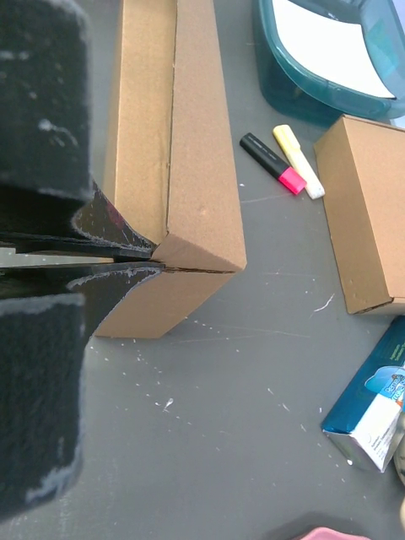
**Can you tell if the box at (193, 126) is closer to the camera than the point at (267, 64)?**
Yes

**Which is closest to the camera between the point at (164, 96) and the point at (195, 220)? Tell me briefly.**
The nearer one is the point at (195, 220).

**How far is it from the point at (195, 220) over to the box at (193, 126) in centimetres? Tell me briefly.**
My estimate is 5.5 centimeters.

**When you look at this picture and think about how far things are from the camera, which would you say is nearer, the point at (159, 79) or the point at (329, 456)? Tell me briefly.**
That's the point at (159, 79).

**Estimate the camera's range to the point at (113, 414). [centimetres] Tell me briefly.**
It's roughly 28.6 centimeters from the lens.

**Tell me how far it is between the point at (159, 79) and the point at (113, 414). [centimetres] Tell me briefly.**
approx 26.2 centimeters

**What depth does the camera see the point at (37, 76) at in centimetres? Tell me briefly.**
The camera is 3.0 centimeters from the point at (37, 76).

